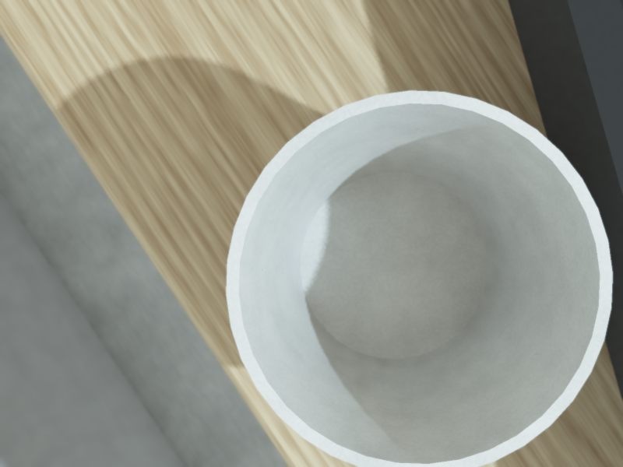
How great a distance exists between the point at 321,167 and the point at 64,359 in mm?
804

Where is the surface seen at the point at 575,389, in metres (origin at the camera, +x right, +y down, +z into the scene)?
(0.063, 0.037, 0.302)

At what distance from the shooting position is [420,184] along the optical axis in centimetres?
39.4

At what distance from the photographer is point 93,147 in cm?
39.8

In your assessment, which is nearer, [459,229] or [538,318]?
[538,318]

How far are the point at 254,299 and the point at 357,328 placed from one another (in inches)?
3.26

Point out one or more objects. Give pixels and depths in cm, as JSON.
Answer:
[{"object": "cup", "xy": [419, 282], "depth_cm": 39.4}]

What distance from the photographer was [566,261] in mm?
323

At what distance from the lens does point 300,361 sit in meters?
0.342

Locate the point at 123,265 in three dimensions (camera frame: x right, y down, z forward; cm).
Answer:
(-19.0, 3.2, 128.0)

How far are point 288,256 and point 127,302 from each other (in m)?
0.930

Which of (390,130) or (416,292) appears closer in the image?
(390,130)

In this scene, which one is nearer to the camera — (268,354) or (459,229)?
(268,354)

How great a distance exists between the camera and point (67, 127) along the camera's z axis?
0.398m

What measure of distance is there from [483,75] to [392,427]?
0.413 ft

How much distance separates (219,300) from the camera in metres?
0.399

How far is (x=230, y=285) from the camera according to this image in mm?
301

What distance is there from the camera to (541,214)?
1.088ft
